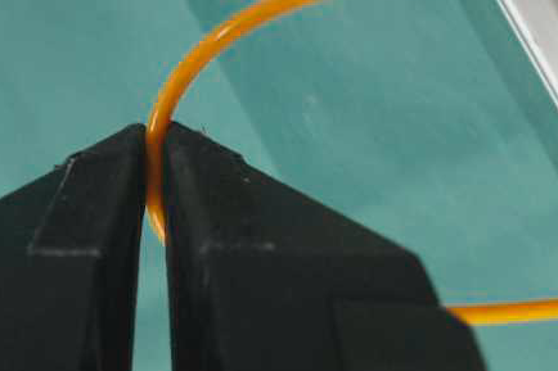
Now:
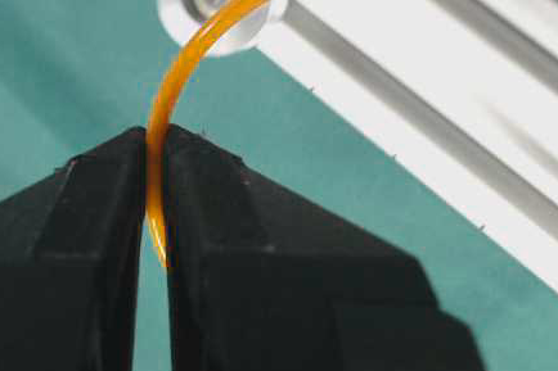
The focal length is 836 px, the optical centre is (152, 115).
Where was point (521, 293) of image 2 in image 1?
[511, 135]
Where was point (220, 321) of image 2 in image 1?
on the gripper
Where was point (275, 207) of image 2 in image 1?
on the gripper
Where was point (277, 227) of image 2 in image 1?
on the gripper
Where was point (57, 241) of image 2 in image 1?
on the gripper
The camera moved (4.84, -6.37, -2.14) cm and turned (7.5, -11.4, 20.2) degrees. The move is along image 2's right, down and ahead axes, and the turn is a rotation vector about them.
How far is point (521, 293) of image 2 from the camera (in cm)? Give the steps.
Match in image 1: (511, 135)
Lens distortion: small
Corrected for the turn = (511, 135) rotated by (-7.5, 11.4, -20.2) degrees = (730, 80)
Disparity in y = 80 - 293 = -213 px
Pixels from centre = 80 - 115 = -35 px
Depth = (focal length × move down - pixels from centre × move ahead) / disparity = (836 × (-6.37) - (-35) × (-2.14)) / (-213) = (-5325.32 - 74.9) / (-213) = -5400.22 / (-213) = 25.4 cm
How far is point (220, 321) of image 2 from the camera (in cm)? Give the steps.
Match in image 1: it moves with the camera, so can't triangulate
Estimated depth ≈ 7.4 cm
